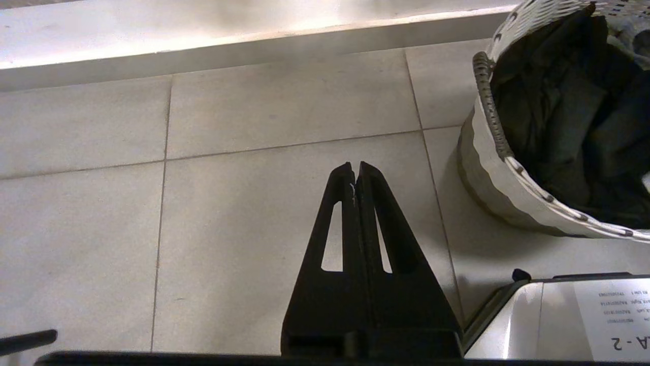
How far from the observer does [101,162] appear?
753 millimetres

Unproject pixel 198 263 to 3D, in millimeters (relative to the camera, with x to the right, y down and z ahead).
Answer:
(-264, 159, 668)

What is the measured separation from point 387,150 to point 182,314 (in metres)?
0.54

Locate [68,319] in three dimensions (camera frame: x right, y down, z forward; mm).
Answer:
(-513, 266, 642)

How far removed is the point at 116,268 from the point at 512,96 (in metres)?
0.77

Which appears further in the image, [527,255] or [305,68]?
[305,68]

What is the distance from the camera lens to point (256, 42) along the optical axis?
0.77m

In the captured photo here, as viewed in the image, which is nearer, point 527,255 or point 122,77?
point 527,255

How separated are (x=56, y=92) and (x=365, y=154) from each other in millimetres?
788

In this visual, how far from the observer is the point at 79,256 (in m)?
0.68

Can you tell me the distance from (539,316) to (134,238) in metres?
0.72

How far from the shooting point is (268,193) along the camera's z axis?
0.71 meters

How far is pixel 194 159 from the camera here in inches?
29.38

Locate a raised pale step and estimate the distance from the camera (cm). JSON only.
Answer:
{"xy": [203, 35], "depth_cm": 74.3}

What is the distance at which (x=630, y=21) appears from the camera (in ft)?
1.60

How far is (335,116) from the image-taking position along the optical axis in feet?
2.52

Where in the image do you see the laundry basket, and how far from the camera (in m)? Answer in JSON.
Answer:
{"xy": [508, 167], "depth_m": 0.396}

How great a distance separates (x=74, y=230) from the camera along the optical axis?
27.63 inches

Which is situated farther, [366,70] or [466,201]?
[366,70]
